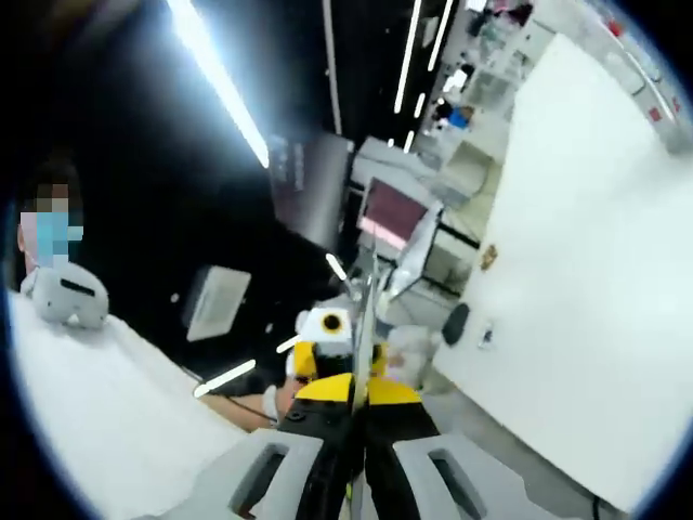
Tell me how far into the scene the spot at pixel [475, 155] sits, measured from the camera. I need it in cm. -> 288cm.
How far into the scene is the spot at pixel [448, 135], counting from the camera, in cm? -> 260cm.
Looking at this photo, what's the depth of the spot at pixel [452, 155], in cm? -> 283cm.
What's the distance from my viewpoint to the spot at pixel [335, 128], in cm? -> 324cm.
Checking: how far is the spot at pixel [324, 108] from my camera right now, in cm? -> 269cm.
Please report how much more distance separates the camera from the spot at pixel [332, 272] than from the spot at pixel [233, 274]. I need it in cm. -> 211cm.
